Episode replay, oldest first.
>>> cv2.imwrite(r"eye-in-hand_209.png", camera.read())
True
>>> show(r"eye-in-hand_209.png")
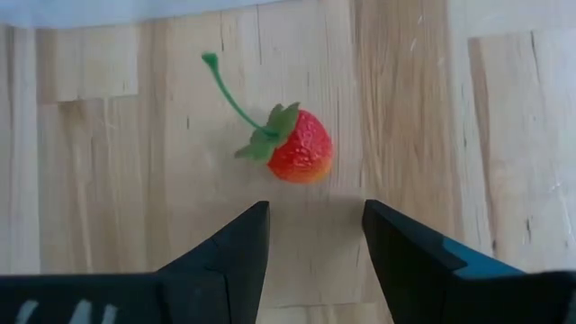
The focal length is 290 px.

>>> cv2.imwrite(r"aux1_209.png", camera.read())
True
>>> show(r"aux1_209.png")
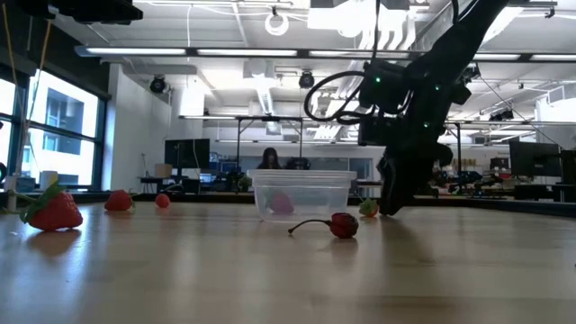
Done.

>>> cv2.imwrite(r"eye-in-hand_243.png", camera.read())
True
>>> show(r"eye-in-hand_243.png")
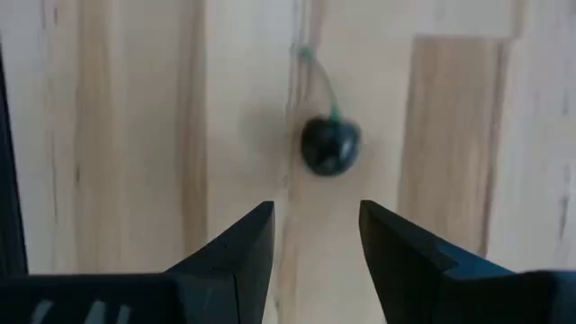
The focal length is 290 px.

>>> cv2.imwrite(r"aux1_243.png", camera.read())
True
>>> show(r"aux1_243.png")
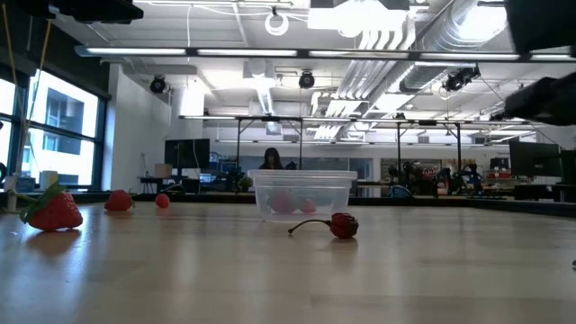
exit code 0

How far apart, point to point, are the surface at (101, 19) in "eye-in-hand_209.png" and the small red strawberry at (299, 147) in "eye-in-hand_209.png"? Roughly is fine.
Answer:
10 centimetres
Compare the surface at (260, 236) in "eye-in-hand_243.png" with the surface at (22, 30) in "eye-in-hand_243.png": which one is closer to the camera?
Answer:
the surface at (260, 236) in "eye-in-hand_243.png"
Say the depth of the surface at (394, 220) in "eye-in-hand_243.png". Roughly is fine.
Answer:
9 centimetres
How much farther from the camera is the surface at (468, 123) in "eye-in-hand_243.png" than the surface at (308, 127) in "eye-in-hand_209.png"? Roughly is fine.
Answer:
2 centimetres
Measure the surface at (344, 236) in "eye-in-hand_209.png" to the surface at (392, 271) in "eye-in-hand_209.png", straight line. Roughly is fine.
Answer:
3 centimetres
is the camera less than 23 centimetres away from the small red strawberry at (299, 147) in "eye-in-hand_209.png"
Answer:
yes
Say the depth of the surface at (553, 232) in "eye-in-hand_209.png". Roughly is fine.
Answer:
10 centimetres
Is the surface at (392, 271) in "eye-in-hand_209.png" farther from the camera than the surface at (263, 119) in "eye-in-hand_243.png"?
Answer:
no
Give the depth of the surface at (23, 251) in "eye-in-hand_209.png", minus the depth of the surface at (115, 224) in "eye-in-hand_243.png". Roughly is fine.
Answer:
-2 centimetres
